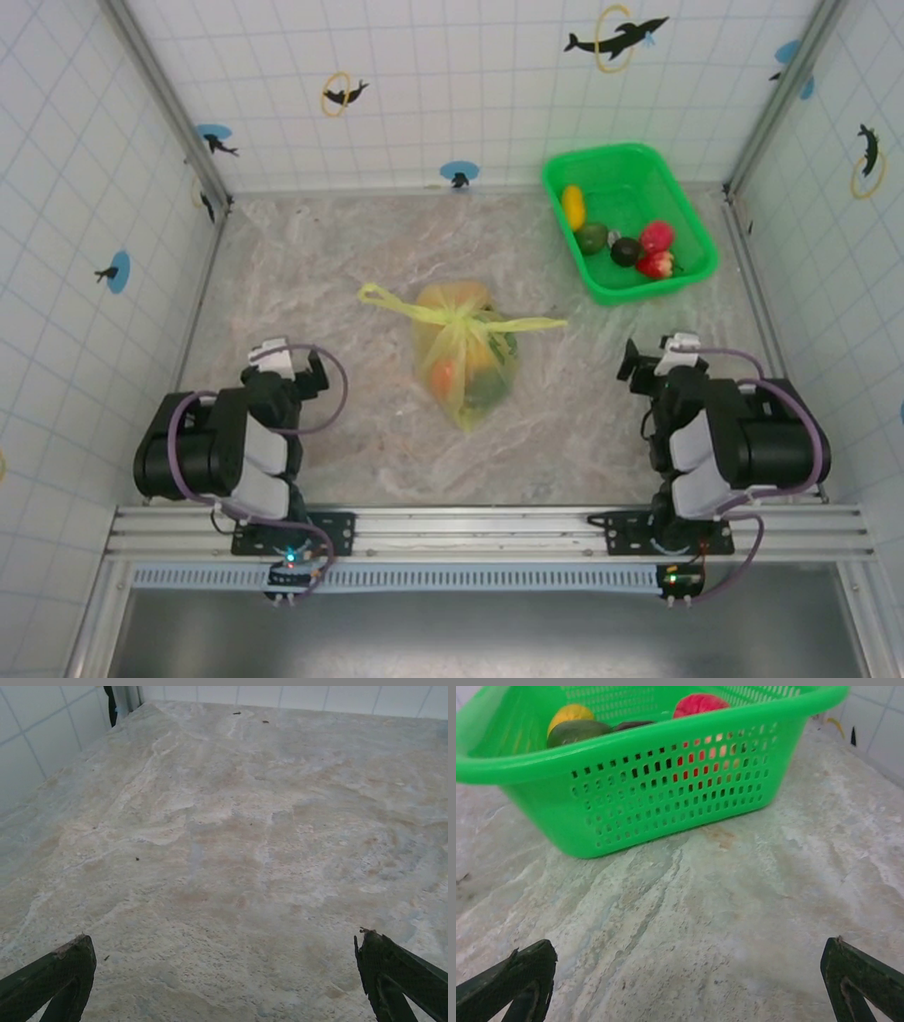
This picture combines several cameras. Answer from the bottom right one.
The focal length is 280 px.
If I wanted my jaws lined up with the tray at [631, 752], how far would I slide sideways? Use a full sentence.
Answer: Laterally, the tray at [631, 752] lies away from the gripper tips by 3.0cm left.
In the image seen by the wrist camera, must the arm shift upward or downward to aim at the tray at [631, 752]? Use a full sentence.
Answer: To line up on the tray at [631, 752], the camera view shows the gripper should go up.
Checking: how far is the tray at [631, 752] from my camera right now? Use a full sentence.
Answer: In camera coordinates, the tray at [631, 752] has a depth of 14.2cm.
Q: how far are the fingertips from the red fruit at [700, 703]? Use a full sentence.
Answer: From the end effector fingertips to the red fruit at [700, 703] it is 25.3cm.
